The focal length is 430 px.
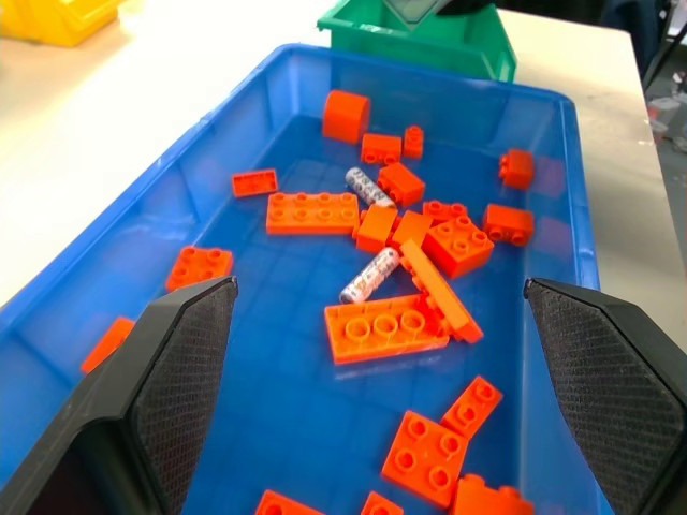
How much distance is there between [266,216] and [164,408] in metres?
0.22

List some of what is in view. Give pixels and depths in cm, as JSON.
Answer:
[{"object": "batteries", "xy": [370, 275], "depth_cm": 23.4}]

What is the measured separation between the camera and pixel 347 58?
32.4 centimetres

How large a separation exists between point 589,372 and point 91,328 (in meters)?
0.20

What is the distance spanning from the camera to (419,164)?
12.78 inches

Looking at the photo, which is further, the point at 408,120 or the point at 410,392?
the point at 408,120

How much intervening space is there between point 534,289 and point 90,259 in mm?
176

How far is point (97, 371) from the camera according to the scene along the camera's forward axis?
6.2 cm

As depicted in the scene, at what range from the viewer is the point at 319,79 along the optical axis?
1.111ft

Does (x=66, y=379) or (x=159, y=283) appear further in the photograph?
(x=159, y=283)

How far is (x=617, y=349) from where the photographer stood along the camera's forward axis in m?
0.07

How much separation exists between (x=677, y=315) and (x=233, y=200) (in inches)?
11.34

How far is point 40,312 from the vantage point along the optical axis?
0.539 ft

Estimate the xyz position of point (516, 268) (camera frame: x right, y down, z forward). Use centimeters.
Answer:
(10.6, 0.5, 25.9)

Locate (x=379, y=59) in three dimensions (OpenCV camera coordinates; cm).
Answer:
(2.8, -15.6, 32.3)

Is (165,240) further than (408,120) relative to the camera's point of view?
No

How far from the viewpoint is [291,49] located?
1.074 ft

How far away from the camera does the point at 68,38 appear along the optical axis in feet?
1.40
